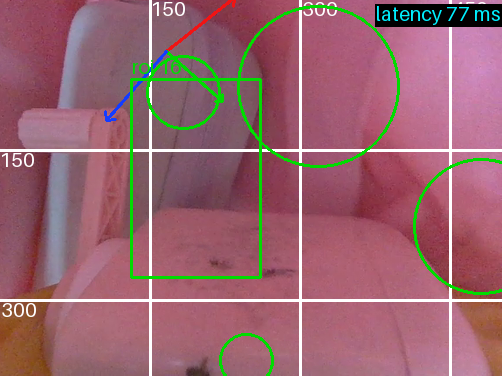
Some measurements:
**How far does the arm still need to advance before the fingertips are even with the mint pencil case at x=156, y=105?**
About 3.4cm along the axis.

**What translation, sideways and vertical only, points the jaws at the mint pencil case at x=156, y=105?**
Roughly 2.6cm left and 4.3cm up.

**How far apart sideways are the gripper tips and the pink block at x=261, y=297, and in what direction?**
It's 0.2cm right.

